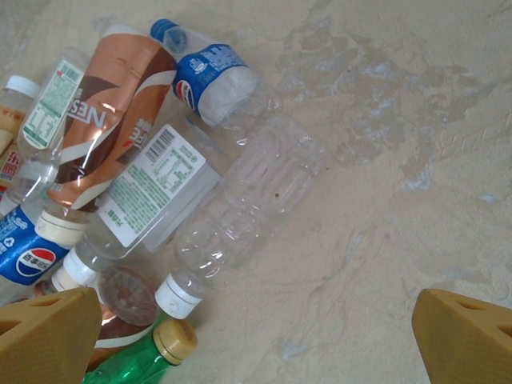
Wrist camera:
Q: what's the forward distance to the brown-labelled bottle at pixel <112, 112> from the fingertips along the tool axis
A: 5.9 in
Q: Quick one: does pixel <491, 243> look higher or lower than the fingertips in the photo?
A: higher
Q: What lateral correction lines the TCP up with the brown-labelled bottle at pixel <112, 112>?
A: left 4.0 in
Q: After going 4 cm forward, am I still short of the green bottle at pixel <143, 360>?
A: yes
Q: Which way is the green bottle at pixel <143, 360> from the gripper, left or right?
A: left
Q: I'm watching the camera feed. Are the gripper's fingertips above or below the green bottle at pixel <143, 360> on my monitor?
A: above
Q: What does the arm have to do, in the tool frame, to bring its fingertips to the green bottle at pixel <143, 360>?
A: left 3.1 in; down 5.1 in; forward 2.8 in
